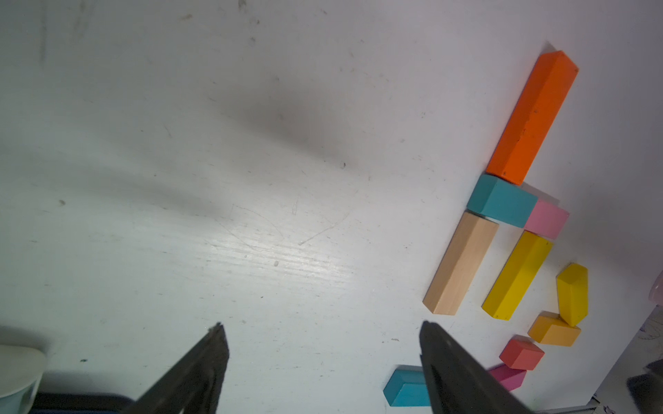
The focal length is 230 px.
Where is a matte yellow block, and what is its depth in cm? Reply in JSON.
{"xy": [530, 252], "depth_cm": 23.0}
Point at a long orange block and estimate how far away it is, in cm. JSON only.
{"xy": [551, 79], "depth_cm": 16.7}
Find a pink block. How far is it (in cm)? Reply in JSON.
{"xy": [546, 220], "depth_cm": 22.1}
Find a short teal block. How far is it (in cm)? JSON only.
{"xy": [498, 200], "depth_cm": 18.8}
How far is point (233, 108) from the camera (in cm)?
12.2
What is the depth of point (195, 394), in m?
0.076
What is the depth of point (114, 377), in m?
0.145
